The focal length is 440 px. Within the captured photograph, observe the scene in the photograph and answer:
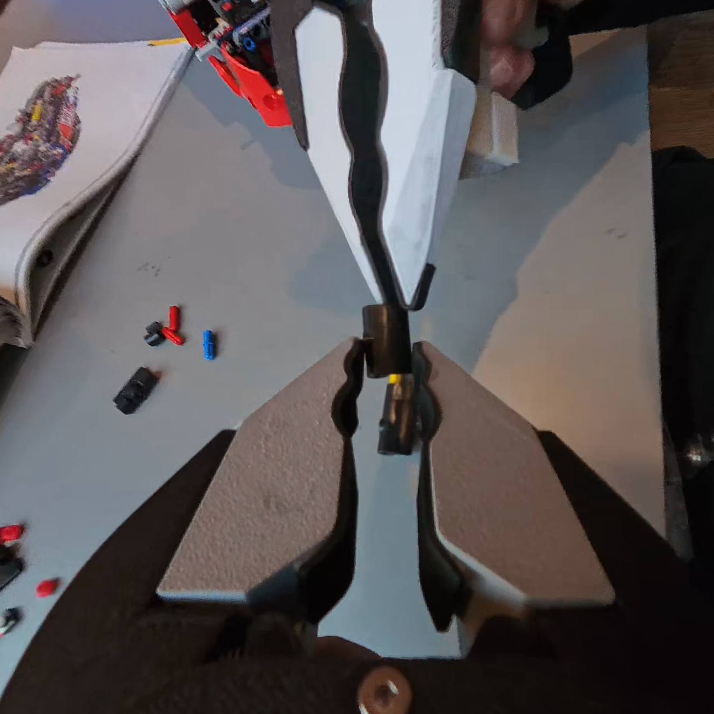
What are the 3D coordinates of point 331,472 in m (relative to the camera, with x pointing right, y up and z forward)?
(-0.005, -0.022, 0.084)

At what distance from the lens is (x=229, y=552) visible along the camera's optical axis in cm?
6.9

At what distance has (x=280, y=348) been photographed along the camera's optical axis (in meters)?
0.234

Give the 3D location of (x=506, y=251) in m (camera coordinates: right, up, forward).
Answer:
(0.074, 0.051, 0.219)

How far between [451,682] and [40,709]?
48 millimetres

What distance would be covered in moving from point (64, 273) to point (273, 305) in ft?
0.519

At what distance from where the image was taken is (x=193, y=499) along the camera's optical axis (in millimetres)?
80

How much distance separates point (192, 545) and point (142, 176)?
1.055ft

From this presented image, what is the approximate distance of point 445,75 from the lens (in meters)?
0.121

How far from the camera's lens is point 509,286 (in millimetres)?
211

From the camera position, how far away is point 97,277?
0.298 m

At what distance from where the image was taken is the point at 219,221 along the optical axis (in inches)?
11.29

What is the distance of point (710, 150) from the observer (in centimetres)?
93.8

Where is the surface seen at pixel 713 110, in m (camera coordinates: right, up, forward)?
(0.796, 0.543, 0.971)

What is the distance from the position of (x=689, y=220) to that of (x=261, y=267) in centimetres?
22.4

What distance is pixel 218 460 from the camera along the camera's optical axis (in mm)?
88
